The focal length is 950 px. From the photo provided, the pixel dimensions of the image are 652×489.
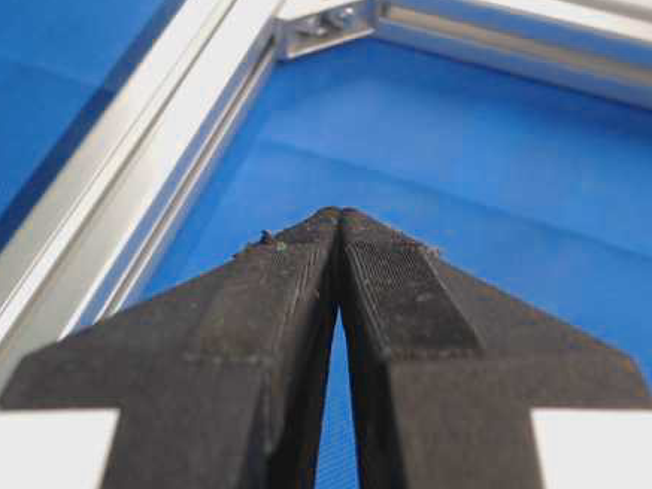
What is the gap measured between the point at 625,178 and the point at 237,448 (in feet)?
0.893

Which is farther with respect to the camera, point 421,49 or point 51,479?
point 421,49

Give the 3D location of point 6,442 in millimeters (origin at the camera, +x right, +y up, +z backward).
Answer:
(-23, -14, -69)

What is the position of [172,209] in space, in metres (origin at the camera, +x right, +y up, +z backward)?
(-0.047, 0.011, -0.291)

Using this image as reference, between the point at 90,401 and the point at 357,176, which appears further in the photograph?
the point at 357,176

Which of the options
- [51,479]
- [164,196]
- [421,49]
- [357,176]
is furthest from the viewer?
[421,49]

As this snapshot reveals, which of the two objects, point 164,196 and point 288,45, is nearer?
point 164,196

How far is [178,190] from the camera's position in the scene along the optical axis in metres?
0.293

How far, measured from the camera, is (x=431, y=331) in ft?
0.284

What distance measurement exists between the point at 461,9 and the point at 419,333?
0.271 meters

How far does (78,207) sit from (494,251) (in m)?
0.126

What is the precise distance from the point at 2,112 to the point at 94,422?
10.87 inches

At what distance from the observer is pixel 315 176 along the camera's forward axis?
12.22 inches

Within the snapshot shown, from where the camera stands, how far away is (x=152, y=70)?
1.011 feet

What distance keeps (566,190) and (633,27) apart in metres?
0.064

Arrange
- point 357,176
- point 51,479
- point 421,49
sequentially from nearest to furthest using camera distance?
point 51,479 → point 357,176 → point 421,49

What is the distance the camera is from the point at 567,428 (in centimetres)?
7.0

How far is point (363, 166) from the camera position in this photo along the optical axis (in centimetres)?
31.4

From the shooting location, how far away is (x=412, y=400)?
7.3 cm

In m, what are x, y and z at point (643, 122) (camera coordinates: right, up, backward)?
(0.112, 0.043, -0.333)

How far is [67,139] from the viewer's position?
1.041 feet

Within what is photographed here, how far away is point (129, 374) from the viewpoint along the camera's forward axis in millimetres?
76

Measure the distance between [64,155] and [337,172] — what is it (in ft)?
0.296
